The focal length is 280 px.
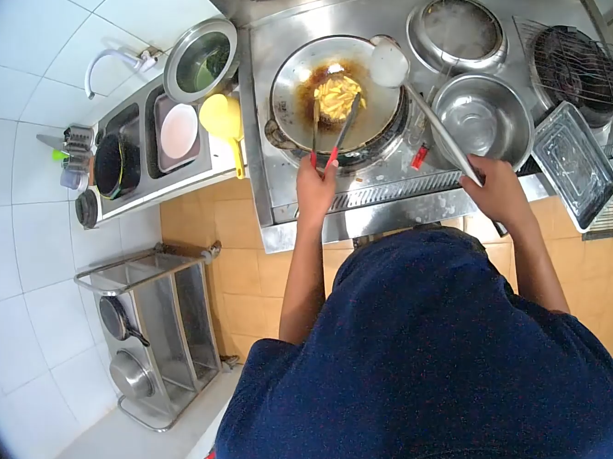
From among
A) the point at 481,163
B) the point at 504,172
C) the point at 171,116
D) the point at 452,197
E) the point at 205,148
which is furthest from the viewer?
the point at 171,116

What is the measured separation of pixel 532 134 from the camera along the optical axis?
512 millimetres

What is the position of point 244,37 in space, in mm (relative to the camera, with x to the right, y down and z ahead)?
(-238, -609, 750)

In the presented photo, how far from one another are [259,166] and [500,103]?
2.337ft

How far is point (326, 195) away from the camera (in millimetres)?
541

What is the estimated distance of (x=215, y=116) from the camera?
76.9 cm

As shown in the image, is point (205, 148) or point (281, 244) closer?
point (281, 244)

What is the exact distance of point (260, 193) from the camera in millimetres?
807

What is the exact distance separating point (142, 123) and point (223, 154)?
0.506m

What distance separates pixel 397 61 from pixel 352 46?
16.1 cm

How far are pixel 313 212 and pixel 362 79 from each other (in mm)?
419

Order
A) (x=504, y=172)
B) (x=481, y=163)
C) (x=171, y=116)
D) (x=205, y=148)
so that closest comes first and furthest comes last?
(x=504, y=172)
(x=481, y=163)
(x=205, y=148)
(x=171, y=116)

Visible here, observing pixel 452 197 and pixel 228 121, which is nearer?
pixel 452 197

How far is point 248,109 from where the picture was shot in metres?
0.767

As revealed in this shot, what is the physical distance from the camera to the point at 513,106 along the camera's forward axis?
0.548m

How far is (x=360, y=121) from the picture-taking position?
69.1cm

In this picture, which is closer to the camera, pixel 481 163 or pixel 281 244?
pixel 481 163

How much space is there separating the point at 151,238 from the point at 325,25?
1.763m

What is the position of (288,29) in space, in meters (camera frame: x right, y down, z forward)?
(-0.095, -0.637, 0.747)

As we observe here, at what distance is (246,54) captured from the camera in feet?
2.462

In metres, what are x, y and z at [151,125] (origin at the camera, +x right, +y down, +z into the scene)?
(-0.683, -0.416, 1.013)

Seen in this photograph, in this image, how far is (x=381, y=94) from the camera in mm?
640

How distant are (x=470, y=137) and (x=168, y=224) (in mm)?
1837
